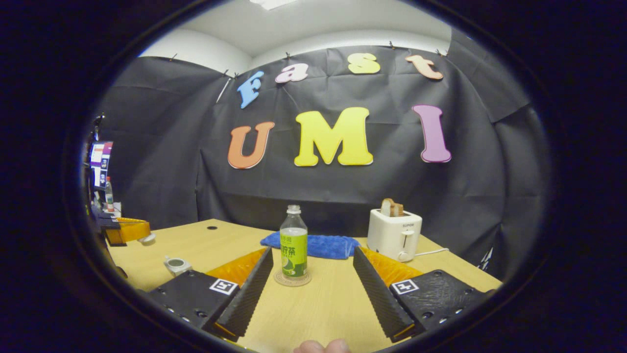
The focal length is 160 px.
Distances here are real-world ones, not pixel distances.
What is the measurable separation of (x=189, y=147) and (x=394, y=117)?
1303 millimetres

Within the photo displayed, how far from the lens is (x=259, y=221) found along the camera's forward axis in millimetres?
765

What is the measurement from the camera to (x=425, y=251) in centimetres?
38.7

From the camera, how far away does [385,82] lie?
0.61m

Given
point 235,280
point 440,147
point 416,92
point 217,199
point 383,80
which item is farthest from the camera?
point 217,199

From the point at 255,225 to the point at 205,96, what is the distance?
1250 millimetres

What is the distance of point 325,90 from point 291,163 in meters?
0.49

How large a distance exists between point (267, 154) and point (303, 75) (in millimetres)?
628

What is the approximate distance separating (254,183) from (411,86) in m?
1.02

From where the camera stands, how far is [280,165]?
2.422 ft

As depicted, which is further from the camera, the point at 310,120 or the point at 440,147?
the point at 310,120

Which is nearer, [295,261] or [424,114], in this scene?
[295,261]

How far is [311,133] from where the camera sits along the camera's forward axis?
2.330ft

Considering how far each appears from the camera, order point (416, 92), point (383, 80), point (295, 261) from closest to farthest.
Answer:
1. point (295, 261)
2. point (416, 92)
3. point (383, 80)

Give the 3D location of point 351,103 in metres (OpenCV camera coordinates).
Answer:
(0.179, -0.431, 0.668)

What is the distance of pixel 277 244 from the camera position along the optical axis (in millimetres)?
520

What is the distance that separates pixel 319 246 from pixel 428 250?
397 mm

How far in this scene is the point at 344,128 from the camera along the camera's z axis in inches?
26.12

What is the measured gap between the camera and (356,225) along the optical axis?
2.050 feet

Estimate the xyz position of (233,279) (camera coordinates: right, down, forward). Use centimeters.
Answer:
(-5.2, 7.3, 7.1)

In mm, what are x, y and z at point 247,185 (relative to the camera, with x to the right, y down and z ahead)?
(-362, 30, 787)

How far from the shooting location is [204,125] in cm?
93.7

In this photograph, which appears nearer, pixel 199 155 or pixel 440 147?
pixel 440 147
